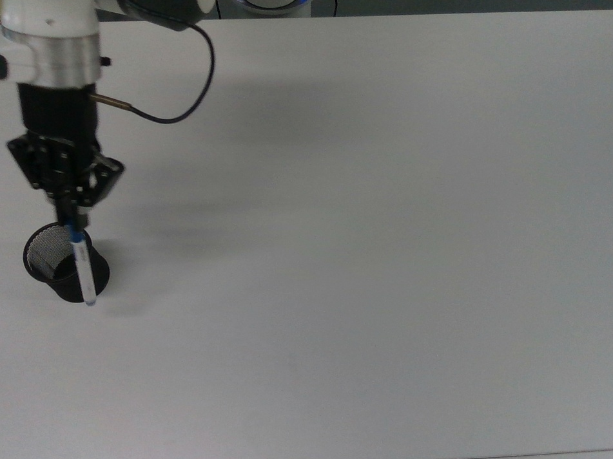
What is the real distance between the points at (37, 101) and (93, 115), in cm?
5.6
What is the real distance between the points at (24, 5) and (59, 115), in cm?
10.4
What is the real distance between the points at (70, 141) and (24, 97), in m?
0.060
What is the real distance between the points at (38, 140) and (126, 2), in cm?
17.3
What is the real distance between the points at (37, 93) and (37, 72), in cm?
3.0
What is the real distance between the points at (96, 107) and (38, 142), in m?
0.076
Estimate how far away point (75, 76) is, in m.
0.550
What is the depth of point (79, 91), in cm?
59.0
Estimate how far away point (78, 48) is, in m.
0.540
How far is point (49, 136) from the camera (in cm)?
57.5
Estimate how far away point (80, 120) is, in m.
0.581
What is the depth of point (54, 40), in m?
0.524
